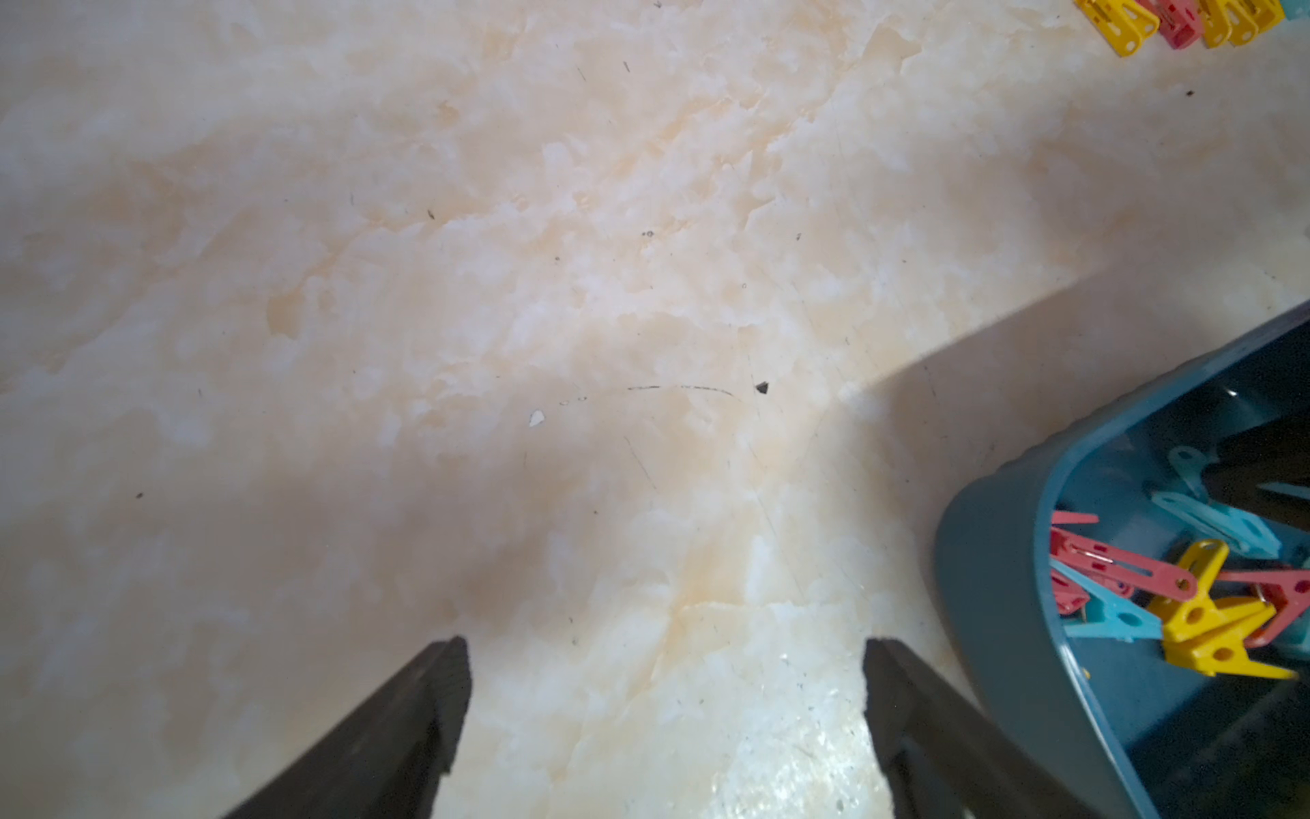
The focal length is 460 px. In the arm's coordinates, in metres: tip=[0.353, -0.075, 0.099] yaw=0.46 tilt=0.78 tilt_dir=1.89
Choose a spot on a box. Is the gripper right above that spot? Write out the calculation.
Box: at (994, 568)
Going straight down, the gripper lands at: (626, 614)
Offset right in the image: about 0.124 m
Offset up in the image: about 0.016 m
Image right, in the arm's axes = (cos(yaw), sin(yaw)) = (cos(0.46), sin(0.46)) = (0.896, 0.444)
Image up, in the arm's axes = (-sin(yaw), cos(yaw)) = (-0.444, 0.896)
Move = offset right * image right + offset up * image up = 0.124 * (0.896, 0.444) + 0.016 * (-0.444, 0.896) = (0.104, 0.069) m
New position = tip + move = (0.353, -0.075) + (0.104, 0.069) = (0.457, -0.006) m
Length of the move = sqrt(0.104^2 + 0.069^2) = 0.125 m
Lined up (within 0.02 m)? 0.125 >= 0.02, so no
